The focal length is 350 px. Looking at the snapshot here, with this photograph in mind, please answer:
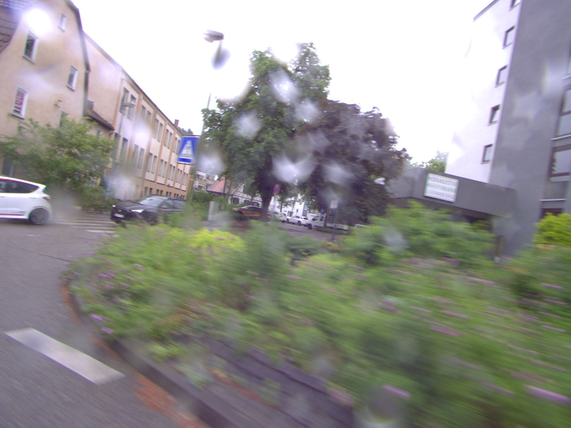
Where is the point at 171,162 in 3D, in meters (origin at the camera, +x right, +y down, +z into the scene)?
(-15.63, -6.86, 50.17)

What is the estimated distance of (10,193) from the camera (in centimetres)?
1244

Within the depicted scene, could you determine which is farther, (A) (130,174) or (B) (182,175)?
(B) (182,175)

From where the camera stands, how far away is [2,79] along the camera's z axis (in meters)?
17.0

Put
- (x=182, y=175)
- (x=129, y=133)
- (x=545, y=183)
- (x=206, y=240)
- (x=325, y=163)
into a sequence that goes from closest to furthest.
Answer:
(x=206, y=240) < (x=325, y=163) < (x=545, y=183) < (x=129, y=133) < (x=182, y=175)

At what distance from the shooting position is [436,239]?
189 inches

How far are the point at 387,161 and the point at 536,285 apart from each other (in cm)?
1034

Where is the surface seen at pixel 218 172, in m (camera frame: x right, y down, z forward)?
(-6.03, -3.59, 32.69)

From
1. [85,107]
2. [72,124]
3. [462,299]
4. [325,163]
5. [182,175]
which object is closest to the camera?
[462,299]

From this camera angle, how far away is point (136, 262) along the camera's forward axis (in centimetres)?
500

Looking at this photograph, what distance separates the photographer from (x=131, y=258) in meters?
5.14

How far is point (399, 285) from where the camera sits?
150 inches

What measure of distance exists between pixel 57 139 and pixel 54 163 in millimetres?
1495

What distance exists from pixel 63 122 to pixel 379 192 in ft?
57.4

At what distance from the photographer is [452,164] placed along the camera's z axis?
29.0 metres

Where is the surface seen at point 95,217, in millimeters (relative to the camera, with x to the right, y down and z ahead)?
(-9862, 165, 19051)

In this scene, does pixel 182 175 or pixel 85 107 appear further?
pixel 182 175

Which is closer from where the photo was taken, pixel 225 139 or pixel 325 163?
pixel 325 163

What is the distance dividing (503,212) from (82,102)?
2600 centimetres

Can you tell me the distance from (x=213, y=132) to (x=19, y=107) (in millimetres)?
13807

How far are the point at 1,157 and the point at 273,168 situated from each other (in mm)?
16978

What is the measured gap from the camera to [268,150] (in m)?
28.3

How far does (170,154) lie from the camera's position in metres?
48.4
